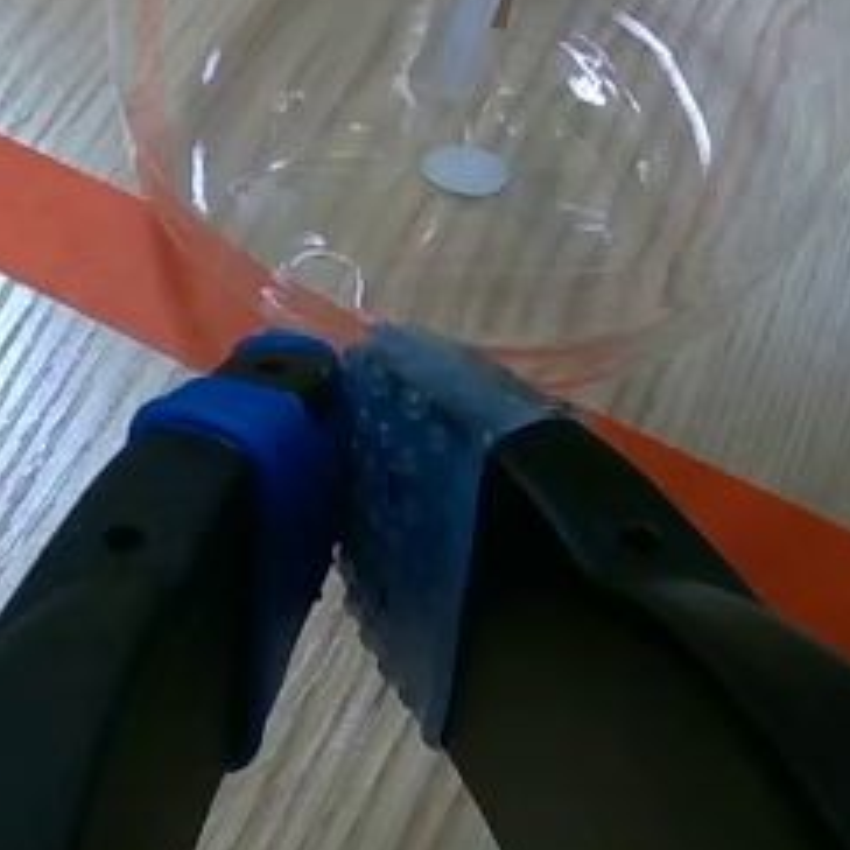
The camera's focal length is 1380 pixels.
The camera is 16.2 cm above the table.
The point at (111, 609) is 8.0 cm above the table.
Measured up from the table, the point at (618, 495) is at 7.3 cm.
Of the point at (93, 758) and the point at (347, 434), the point at (93, 758) is higher.
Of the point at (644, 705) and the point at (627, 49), the point at (644, 705) is higher.
